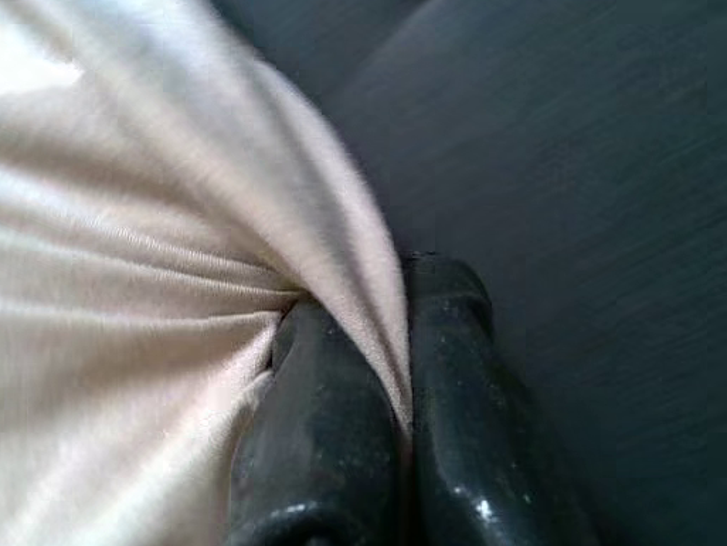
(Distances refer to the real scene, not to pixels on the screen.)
distance from pixel (318, 126) to pixel (98, 277) = 0.044 m
pixel (373, 271) camera distance = 0.072 m
pixel (98, 277) camera distance = 0.092 m
distance between pixel (431, 268) and pixel (373, 271) = 0.010 m
range to pixel (318, 126) = 0.096 m
